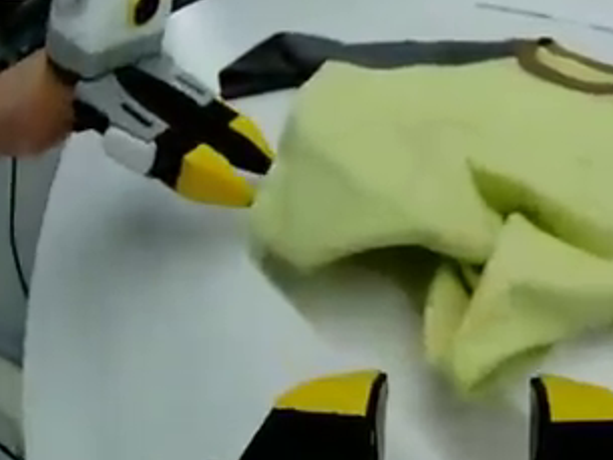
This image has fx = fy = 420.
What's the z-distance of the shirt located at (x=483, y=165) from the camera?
16.1 cm
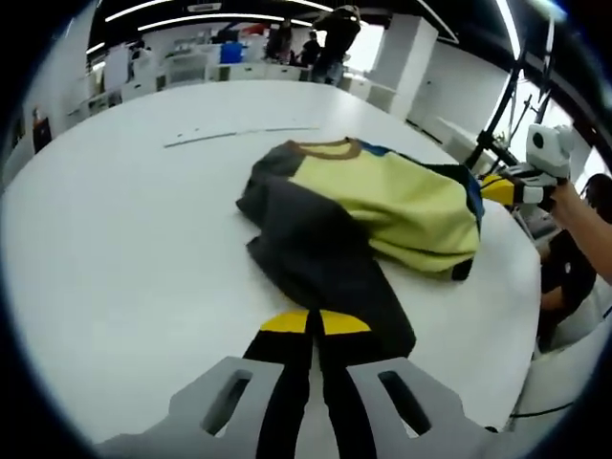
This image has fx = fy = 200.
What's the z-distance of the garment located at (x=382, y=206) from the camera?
15.6 cm
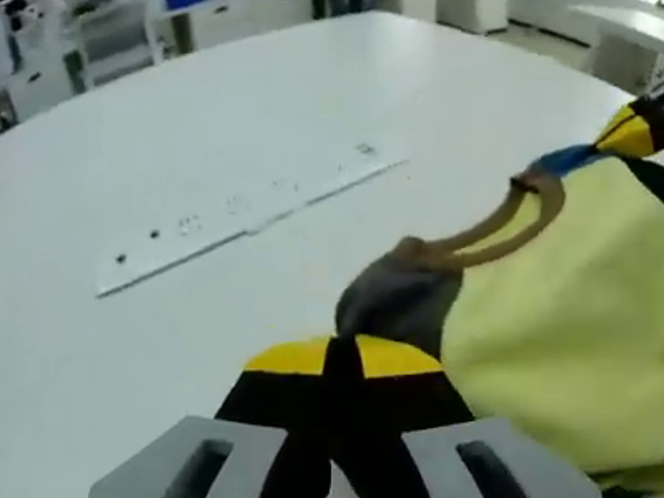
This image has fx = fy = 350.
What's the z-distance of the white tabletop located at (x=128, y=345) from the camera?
18.7 cm
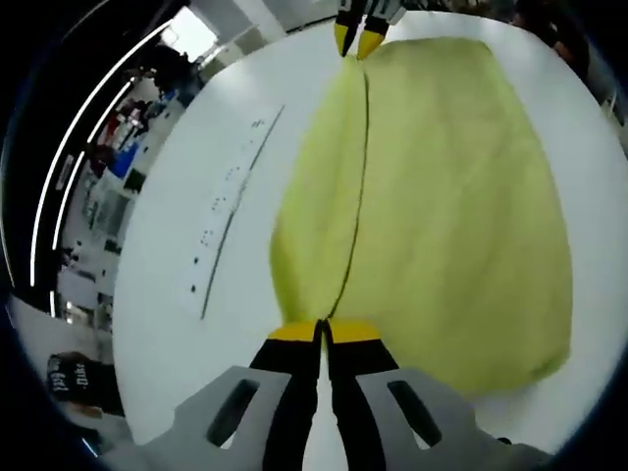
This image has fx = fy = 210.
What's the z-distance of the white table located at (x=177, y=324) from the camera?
19.9 cm
